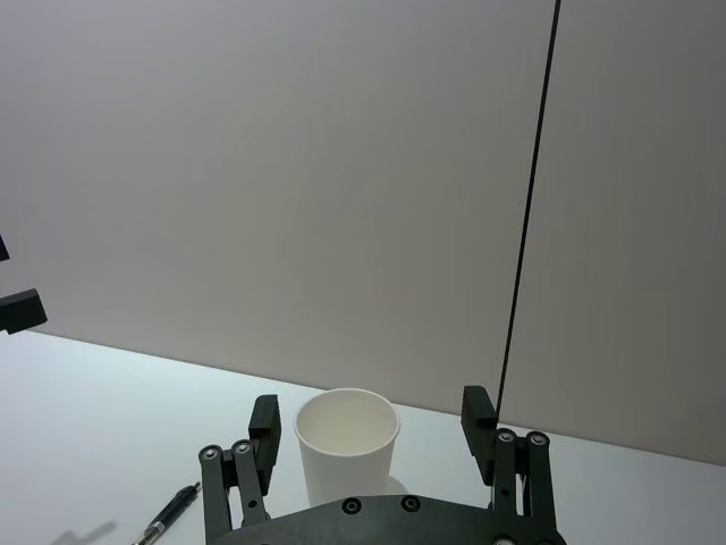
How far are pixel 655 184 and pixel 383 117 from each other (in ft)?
0.879

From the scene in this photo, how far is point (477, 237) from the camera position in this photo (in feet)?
1.566

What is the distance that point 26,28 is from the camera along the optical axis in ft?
1.739

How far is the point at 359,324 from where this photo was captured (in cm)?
55.3

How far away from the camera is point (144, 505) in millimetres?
433

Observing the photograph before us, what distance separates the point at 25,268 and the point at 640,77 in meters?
0.833

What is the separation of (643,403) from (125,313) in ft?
2.230

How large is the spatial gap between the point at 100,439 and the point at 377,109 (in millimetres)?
483

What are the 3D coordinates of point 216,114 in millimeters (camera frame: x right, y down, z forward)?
(-168, -184, 516)

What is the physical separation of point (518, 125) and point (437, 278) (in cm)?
18.0

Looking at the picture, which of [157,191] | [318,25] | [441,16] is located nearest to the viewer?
[441,16]

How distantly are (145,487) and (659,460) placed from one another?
548 mm

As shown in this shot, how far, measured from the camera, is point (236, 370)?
63.1 cm

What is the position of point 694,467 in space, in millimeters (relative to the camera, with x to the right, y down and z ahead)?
(360, 209, 478)

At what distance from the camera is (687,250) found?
42.0 cm

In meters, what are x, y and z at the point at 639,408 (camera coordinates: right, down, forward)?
(0.302, 0.147, 0.481)

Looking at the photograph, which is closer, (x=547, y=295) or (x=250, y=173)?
(x=547, y=295)

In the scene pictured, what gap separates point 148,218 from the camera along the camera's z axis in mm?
586

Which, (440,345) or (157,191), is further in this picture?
(157,191)

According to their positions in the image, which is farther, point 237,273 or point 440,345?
point 237,273

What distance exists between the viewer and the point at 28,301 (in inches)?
12.36

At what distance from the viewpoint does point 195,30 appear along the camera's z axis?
48.7 cm

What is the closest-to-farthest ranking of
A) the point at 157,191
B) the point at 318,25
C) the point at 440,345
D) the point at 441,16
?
1. the point at 441,16
2. the point at 318,25
3. the point at 440,345
4. the point at 157,191
